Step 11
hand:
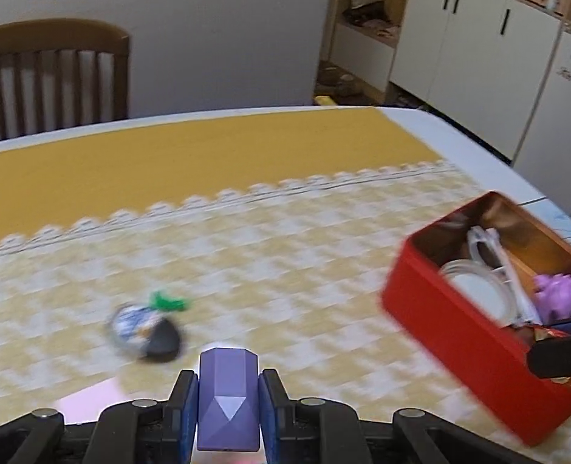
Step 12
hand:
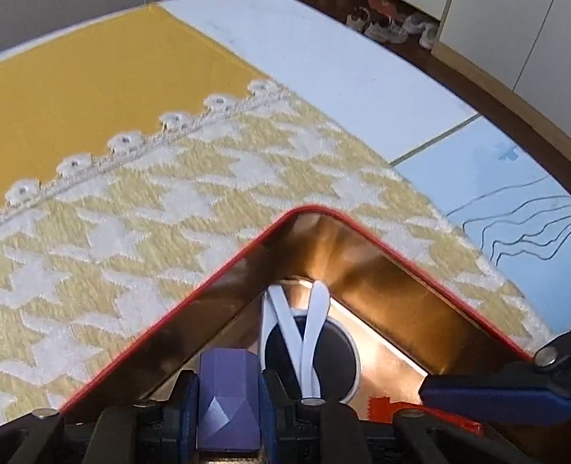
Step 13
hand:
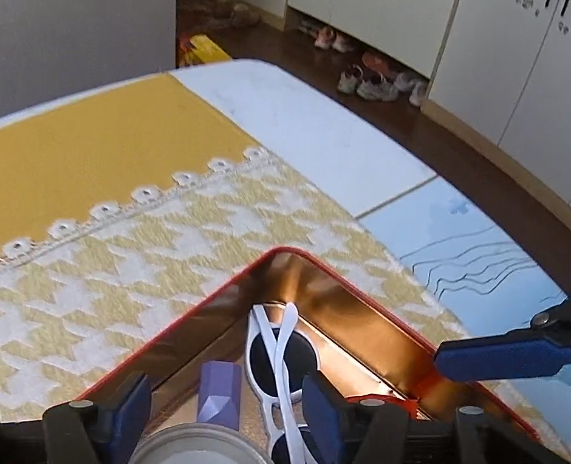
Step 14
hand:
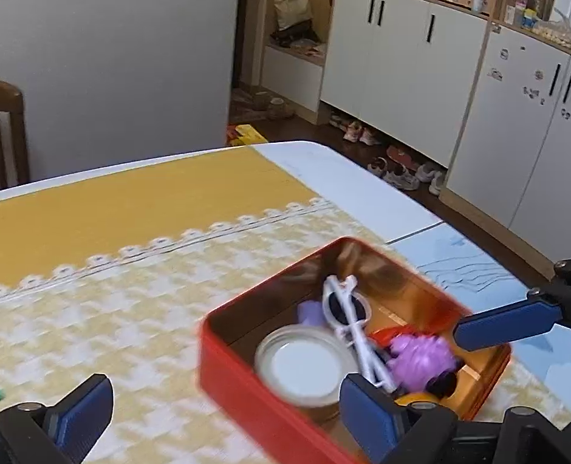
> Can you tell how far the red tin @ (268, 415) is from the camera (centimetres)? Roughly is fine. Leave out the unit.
26
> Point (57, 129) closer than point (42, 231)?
nope
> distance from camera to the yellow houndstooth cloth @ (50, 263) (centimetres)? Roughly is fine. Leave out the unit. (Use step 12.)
21
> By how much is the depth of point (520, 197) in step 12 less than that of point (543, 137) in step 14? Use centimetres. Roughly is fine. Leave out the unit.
145
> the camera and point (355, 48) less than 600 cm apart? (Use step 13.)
yep
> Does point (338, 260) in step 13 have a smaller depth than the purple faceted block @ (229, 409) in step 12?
nope
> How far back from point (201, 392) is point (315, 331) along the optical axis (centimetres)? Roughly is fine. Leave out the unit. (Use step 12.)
3
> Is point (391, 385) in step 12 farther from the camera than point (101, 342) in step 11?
nope
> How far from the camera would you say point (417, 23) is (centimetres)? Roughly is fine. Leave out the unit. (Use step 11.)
241
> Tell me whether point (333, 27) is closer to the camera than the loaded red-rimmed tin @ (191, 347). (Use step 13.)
nope
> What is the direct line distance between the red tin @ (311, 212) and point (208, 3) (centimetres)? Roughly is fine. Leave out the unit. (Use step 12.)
32
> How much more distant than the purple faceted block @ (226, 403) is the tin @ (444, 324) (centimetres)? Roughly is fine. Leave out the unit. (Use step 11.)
17
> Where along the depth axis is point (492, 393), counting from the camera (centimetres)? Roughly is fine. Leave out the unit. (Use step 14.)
36
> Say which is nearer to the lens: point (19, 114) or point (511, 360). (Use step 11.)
point (511, 360)
